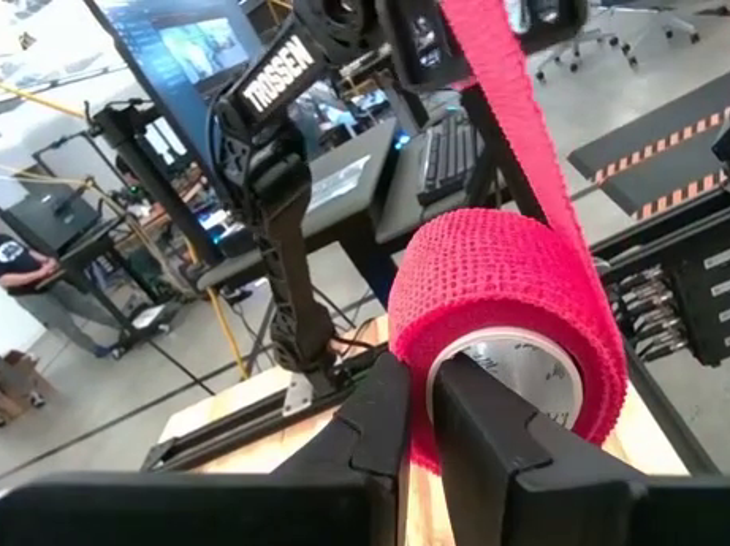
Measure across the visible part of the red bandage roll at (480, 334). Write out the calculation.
True span ~ 4.1 cm
Edge pixels: (392, 350), (602, 314)
Apparent span = sqrt((602 - 392)**2 + (350 - 314)**2) = 213 px
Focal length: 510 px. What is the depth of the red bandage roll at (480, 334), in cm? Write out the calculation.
Depth = focal length * true span / apparent span = 510 * 4.1 / 213 = 9.8 cm
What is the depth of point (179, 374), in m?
3.412
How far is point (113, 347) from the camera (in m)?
4.263
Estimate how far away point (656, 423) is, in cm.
46.8
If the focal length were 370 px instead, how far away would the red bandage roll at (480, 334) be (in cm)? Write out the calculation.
Depth = focal length * true span / apparent span = 370 * 4.1 / 213 = 7.1 cm
